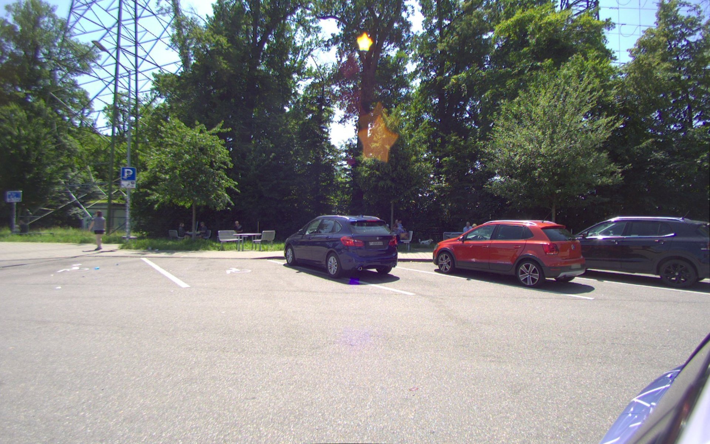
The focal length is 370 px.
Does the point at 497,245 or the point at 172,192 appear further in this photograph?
the point at 172,192

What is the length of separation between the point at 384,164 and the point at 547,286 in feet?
34.7

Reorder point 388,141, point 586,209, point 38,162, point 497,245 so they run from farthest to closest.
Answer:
point 38,162
point 586,209
point 388,141
point 497,245

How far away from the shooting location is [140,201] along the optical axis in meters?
30.0

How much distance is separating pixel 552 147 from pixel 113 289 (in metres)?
16.2

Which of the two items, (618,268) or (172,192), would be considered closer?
(618,268)

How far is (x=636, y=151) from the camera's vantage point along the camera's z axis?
19.8m

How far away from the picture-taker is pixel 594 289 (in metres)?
7.98

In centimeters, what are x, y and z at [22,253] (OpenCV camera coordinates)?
(-1283, 134, 1436)

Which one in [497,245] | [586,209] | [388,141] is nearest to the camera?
[497,245]

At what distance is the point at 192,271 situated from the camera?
33.5 feet

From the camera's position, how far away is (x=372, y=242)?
9151 millimetres

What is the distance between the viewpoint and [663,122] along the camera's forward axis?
2029 cm

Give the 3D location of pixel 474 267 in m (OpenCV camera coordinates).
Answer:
(3.23, 1.24, 9.54)

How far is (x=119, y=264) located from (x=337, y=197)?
2144cm

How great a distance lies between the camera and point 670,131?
21.0 m

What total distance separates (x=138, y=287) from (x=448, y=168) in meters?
21.2

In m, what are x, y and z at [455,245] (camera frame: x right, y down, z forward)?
(2.89, 0.73, 10.10)

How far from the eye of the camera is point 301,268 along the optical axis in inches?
422

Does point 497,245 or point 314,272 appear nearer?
point 497,245

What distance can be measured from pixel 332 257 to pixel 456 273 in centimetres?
356

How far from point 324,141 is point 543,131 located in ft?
48.8

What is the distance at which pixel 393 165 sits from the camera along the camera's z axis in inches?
711
